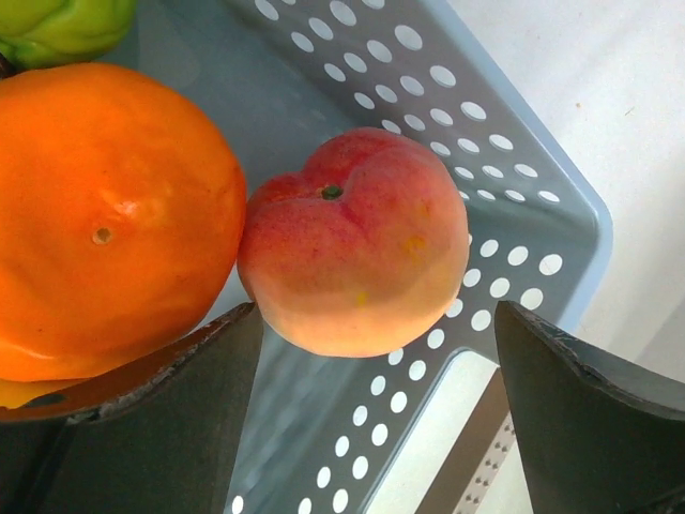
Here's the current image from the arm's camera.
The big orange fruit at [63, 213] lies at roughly 0.11 metres from the camera.
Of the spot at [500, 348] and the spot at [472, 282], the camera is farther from the spot at [472, 282].
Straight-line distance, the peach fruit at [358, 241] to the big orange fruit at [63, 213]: 0.07 metres.
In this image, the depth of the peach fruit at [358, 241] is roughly 0.13 metres.
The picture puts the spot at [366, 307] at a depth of 0.13 metres.
